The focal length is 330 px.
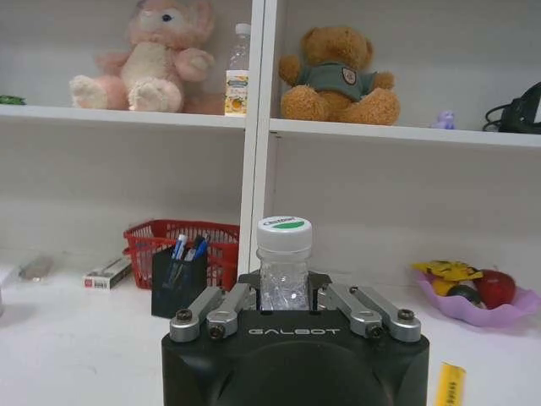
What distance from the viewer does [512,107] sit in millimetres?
595

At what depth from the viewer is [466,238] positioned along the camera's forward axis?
770mm

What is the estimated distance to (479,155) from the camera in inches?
29.02

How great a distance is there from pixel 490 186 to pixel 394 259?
270 mm

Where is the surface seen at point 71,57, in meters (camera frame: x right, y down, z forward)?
(-0.471, -0.355, 0.790)

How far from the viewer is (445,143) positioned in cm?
54.7

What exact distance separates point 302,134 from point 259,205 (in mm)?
140

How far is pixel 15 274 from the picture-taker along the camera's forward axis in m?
0.687

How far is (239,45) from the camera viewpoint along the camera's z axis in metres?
0.620

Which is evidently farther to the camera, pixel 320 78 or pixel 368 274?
pixel 368 274

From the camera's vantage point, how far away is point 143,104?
56.7 cm

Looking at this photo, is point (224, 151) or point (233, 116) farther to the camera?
point (224, 151)

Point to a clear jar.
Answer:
[284,268]

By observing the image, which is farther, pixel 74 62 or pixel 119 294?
pixel 74 62

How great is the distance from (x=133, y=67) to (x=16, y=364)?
530mm

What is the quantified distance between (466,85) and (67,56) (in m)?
0.925

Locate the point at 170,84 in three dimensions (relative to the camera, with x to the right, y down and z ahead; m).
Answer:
(-0.177, -0.222, 0.603)

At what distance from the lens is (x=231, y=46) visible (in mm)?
749
